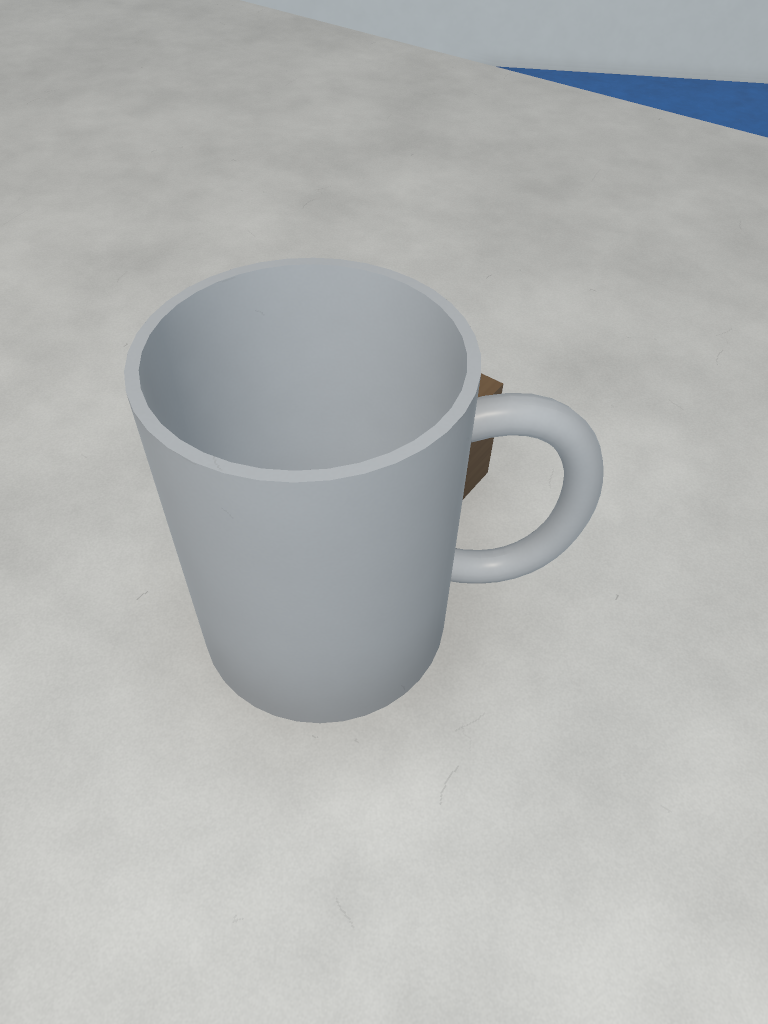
<question>20 cm wide hole, the mug pass or not
Yes or no?</question>
<answer>yes</answer>
